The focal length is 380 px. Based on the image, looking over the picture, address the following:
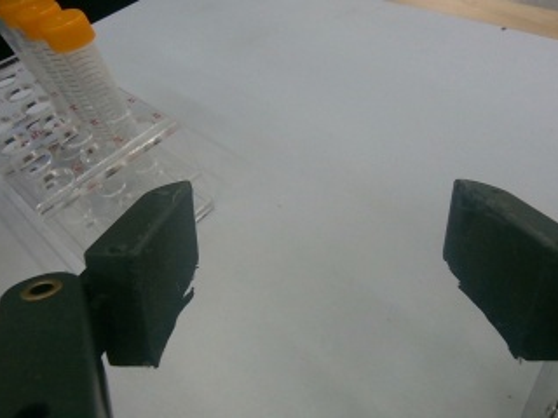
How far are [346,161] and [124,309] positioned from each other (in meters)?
0.212

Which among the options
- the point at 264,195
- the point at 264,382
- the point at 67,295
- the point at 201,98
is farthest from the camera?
the point at 201,98

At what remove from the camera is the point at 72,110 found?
21.9 centimetres

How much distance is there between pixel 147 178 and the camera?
23.2 cm

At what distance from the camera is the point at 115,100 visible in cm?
20.8

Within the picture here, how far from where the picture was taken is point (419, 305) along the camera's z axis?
19.3cm

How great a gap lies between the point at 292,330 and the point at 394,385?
55 millimetres

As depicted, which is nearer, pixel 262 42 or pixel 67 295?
pixel 67 295

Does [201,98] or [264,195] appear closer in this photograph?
[264,195]

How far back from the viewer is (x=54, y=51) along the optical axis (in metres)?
0.177

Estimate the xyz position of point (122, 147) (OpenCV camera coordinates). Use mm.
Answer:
(-76, -30, 189)

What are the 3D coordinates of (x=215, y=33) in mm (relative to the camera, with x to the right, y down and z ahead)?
(-67, -187, 406)

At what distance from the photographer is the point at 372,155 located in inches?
10.38

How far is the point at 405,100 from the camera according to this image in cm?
29.8

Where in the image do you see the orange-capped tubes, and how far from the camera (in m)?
[70, 28], 0.171 m

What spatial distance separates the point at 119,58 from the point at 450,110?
0.328m

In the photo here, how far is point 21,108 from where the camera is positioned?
0.230 metres

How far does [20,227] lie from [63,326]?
0.246 meters

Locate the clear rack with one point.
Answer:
[37, 147]
